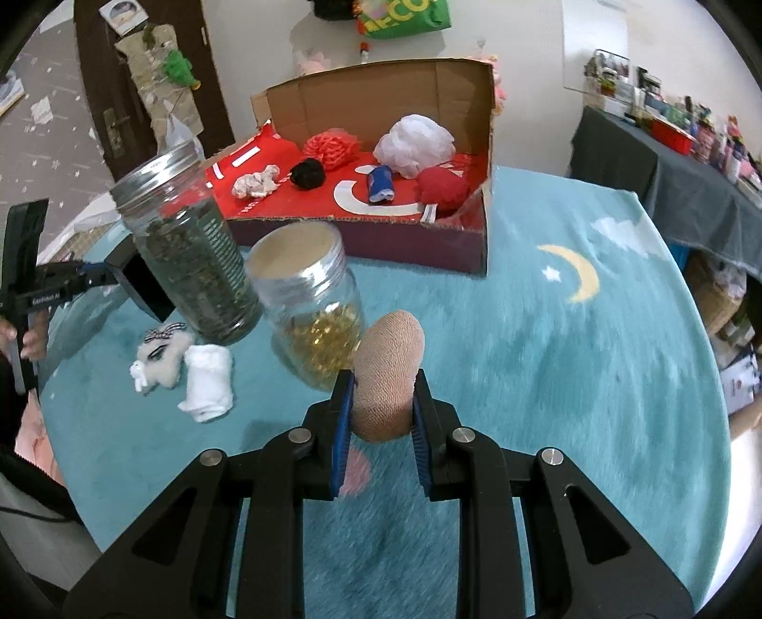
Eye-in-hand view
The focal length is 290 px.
the tan knitted roll width estimate (cm)	2.4
the tan knitted roll at (x=388, y=376) / the fluffy white toy at (x=160, y=360) distance (cm)	17.1
the white rolled sock range from camera (cm)	14.1
farther one between the fluffy white toy and the tan knitted roll	fluffy white toy
